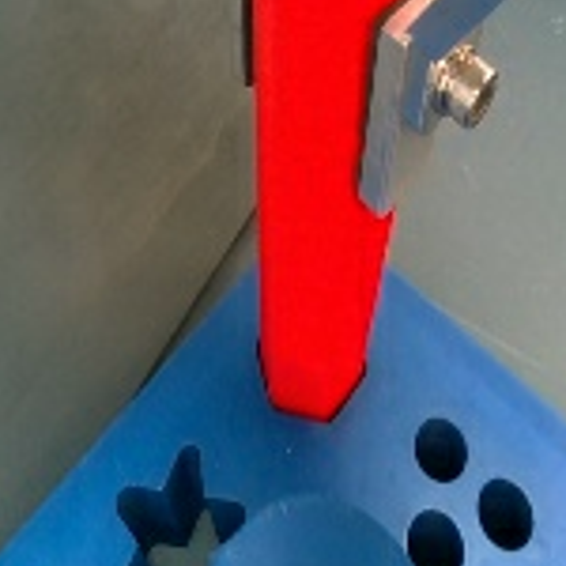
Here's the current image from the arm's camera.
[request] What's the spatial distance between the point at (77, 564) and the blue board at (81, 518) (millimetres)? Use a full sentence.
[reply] The 3D distance between the point at (77, 564) and the blue board at (81, 518) comes to 12 mm.
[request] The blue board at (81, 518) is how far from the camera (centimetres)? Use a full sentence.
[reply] The estimated depth of the blue board at (81, 518) from the camera is 21 cm.
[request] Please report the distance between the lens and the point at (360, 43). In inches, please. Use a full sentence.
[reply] Relative to the camera, the point at (360, 43) sits at a depth of 5 in.
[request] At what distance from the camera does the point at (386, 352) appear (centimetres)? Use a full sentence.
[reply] The z-distance from the camera to the point at (386, 352) is 23 cm.
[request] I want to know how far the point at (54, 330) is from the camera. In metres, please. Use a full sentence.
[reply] The camera is separated from the point at (54, 330) by 0.26 m.
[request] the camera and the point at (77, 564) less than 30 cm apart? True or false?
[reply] True
